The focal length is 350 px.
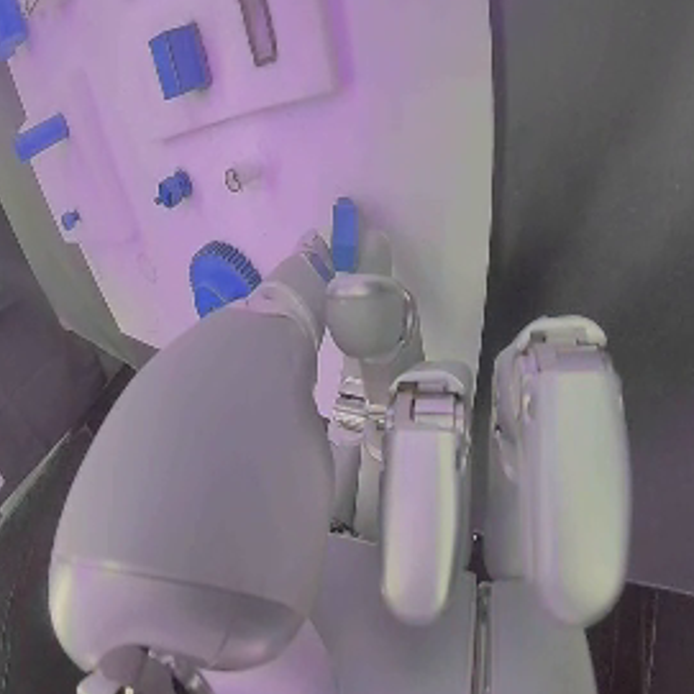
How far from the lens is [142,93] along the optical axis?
0.14m

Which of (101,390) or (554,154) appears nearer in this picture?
(554,154)

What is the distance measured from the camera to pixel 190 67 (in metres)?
0.11

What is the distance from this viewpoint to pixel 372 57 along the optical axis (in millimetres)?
99

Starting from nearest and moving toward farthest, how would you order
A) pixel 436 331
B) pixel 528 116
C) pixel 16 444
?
1. pixel 528 116
2. pixel 436 331
3. pixel 16 444

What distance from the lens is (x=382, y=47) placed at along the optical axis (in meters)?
0.10

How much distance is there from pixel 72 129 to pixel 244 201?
0.15 meters

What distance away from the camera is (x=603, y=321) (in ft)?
0.39

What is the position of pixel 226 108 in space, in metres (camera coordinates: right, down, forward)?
(-0.048, -0.080, 0.126)

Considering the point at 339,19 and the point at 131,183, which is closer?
the point at 339,19

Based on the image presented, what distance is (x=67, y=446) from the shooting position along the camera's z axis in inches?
35.72

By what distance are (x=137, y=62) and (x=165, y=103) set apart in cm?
2.7

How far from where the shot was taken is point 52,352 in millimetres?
920

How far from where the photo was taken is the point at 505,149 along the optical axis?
0.340 feet

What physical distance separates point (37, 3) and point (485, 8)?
23.4 cm

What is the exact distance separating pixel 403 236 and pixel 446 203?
2.2 cm

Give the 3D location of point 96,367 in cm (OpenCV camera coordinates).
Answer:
(-92.6, 7.0, 107.6)
